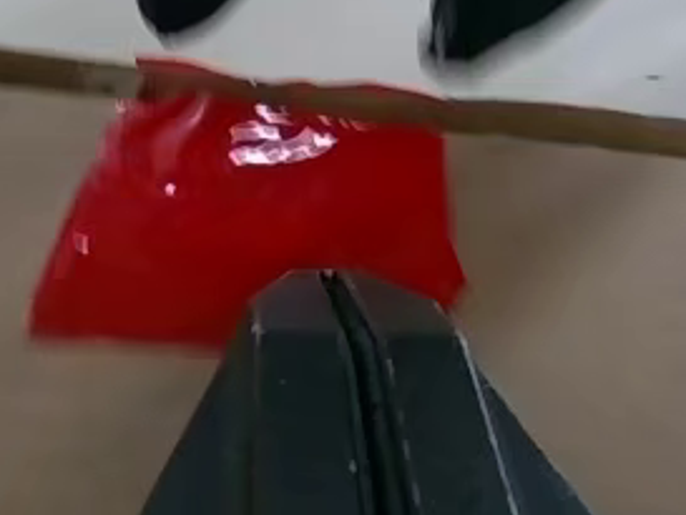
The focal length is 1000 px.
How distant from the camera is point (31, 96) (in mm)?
127

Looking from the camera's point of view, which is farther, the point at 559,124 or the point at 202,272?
the point at 559,124

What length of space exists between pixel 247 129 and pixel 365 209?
0.070 feet

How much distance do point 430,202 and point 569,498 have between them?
2.13 inches

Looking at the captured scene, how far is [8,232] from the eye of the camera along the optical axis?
11.3cm

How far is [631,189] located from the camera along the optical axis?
123 mm

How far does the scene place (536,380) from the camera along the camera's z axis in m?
0.107

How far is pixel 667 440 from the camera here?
102 mm

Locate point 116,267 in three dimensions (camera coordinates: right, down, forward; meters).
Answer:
(-0.025, 0.001, 0.110)

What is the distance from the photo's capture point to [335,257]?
11.0 centimetres

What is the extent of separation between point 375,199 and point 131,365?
0.033m

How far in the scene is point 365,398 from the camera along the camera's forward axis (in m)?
0.068

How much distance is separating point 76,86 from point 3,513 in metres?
0.063

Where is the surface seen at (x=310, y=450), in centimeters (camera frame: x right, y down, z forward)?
(-0.2, 1.2, 6.3)

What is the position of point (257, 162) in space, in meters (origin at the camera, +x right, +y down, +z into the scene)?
(-0.011, -0.012, 0.120)

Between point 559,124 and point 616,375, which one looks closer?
point 616,375

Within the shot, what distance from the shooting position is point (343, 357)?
7.2cm

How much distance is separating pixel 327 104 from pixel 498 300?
1.41 inches

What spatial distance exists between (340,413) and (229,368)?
15mm

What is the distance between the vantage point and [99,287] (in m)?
0.108
